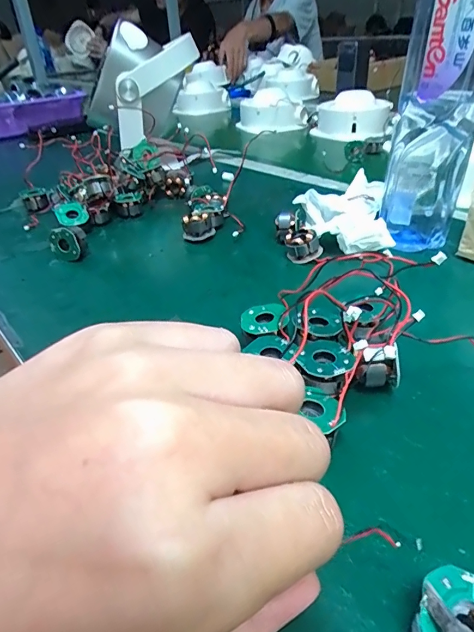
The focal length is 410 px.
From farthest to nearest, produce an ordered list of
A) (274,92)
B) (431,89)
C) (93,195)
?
(274,92) → (93,195) → (431,89)

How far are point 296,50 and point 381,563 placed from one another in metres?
1.301

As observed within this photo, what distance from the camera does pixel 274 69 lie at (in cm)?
115.3

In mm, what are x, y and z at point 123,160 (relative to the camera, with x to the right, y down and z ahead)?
(-133, -183, 485)

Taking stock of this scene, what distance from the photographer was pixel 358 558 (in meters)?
0.160

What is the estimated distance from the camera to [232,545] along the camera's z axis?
67 millimetres

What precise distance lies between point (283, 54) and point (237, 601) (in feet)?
4.372

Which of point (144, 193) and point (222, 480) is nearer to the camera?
point (222, 480)

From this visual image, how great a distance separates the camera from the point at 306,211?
0.372 m

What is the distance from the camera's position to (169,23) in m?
1.245

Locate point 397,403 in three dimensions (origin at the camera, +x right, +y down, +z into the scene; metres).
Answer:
(0.087, 0.048, 0.223)

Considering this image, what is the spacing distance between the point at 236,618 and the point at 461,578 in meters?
0.110

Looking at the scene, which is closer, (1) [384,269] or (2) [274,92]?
(1) [384,269]

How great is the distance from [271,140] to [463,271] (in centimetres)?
57.5

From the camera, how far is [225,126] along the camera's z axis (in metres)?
1.080

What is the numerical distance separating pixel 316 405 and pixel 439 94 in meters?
0.246

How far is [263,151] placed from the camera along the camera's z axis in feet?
2.696

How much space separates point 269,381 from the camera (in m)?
0.101

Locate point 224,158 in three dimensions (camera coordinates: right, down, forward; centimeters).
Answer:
(-1.9, -24.2, 63.2)

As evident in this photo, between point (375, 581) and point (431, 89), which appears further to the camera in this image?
point (431, 89)

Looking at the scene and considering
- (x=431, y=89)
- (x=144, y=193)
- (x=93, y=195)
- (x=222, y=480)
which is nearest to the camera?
(x=222, y=480)

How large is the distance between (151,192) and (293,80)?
29.65 inches

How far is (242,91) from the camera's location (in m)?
1.160
